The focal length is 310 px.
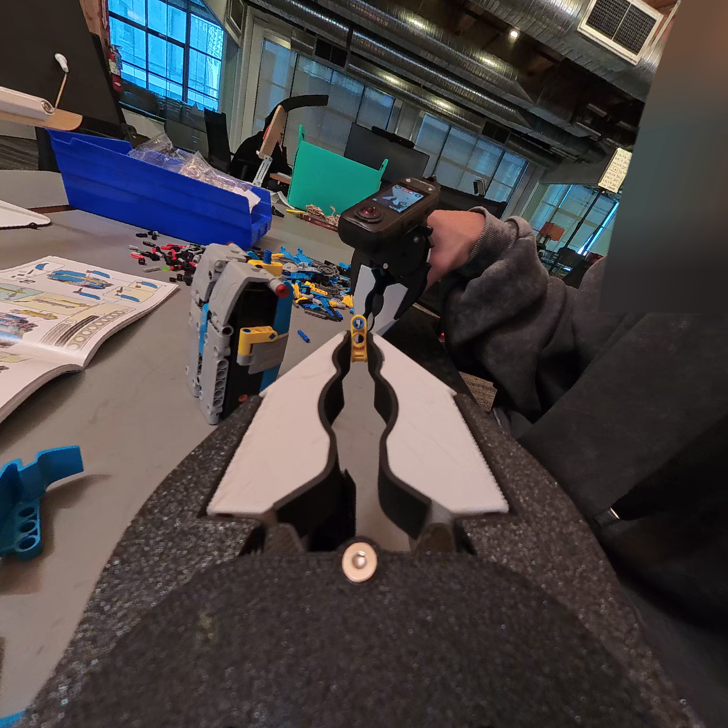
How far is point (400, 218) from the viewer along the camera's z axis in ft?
0.848

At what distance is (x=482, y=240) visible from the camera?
1.151 ft

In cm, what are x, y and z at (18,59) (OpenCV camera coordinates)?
(-37.6, -33.0, 33.1)

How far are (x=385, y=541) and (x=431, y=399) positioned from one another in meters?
0.136

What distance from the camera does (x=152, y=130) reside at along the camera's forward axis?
409.0 cm

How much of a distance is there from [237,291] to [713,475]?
1.058ft

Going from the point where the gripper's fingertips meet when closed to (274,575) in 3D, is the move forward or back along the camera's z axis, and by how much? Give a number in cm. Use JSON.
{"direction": "back", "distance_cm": 10.3}

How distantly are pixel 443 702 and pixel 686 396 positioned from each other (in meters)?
0.286

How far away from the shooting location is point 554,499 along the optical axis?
2.58 inches

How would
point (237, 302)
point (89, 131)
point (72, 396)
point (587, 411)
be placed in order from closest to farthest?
point (237, 302), point (72, 396), point (587, 411), point (89, 131)

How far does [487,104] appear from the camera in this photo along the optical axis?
4965 mm

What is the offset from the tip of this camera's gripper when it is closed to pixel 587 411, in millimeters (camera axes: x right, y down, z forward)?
(204, 58, 126)

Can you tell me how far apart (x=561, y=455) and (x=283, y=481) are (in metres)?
0.307

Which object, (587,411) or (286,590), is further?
(587,411)

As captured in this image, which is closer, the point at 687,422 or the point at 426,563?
the point at 426,563

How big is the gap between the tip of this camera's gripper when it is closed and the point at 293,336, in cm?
23.5

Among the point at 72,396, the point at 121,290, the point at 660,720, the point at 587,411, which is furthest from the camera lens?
the point at 121,290

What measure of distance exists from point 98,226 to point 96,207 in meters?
0.066

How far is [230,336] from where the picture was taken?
0.634 ft

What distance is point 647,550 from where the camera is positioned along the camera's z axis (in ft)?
0.743

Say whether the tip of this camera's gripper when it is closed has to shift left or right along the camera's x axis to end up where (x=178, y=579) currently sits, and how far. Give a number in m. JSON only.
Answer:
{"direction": "left", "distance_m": 0.032}

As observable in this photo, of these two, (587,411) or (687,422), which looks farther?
(587,411)

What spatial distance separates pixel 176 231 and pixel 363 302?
38.7cm

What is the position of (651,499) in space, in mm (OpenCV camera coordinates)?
(215, 102, 229)

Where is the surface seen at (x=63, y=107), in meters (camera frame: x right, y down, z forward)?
(-0.373, -0.318, 0.379)

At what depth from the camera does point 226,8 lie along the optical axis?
4935mm

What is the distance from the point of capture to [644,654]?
4.6 cm
